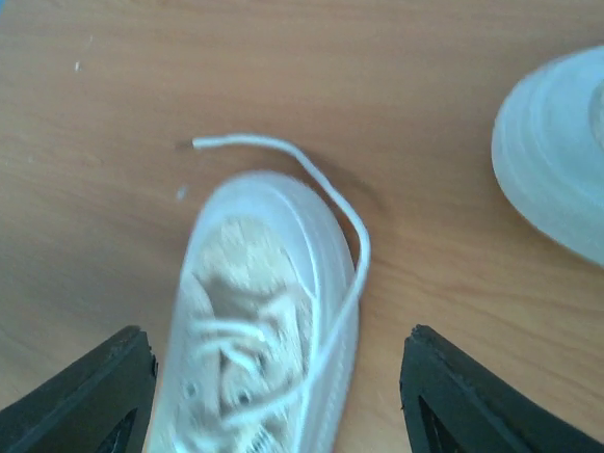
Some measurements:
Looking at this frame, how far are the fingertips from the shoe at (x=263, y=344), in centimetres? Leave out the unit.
10.5
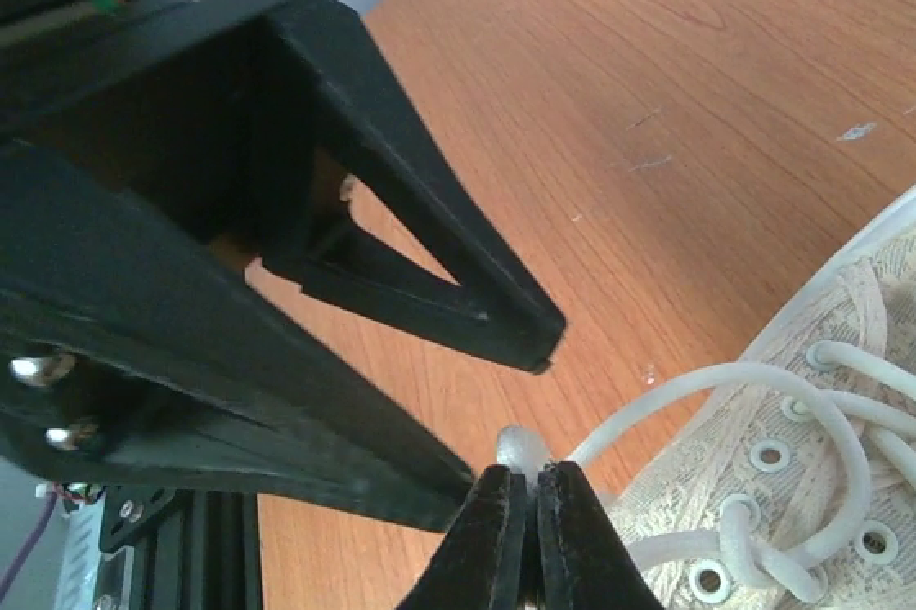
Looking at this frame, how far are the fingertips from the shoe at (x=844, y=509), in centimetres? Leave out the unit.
8.1
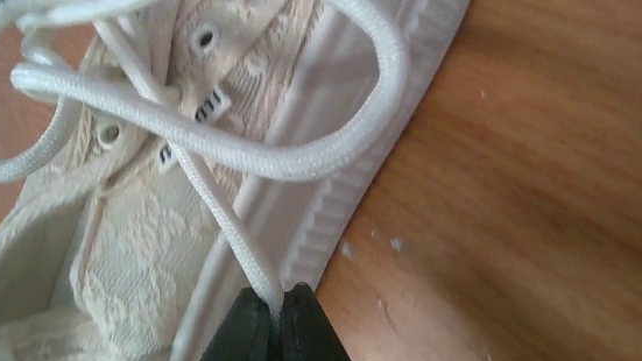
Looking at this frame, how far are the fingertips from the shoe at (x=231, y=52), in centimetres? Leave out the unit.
5.8
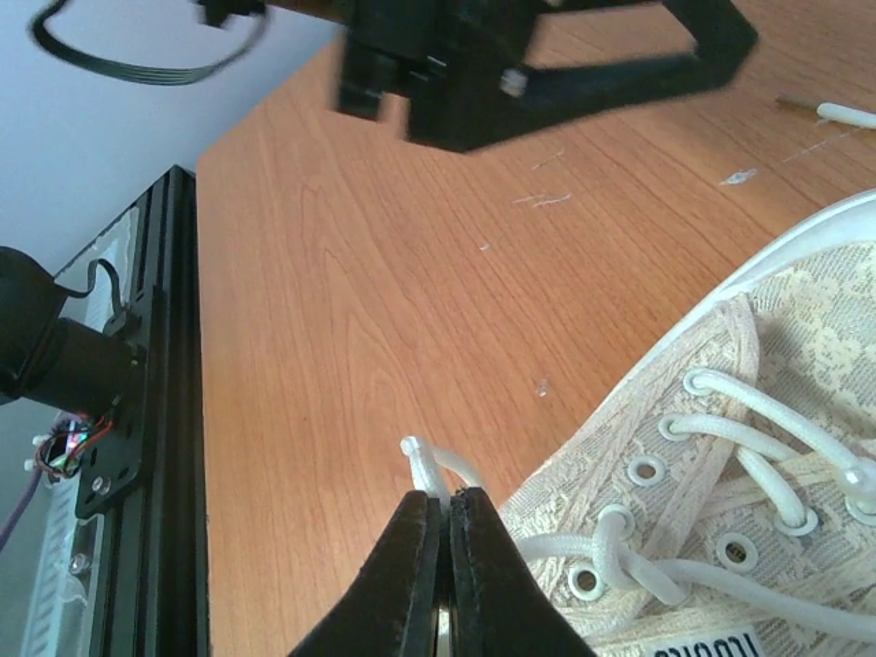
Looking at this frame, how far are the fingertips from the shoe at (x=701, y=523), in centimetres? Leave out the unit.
7.1
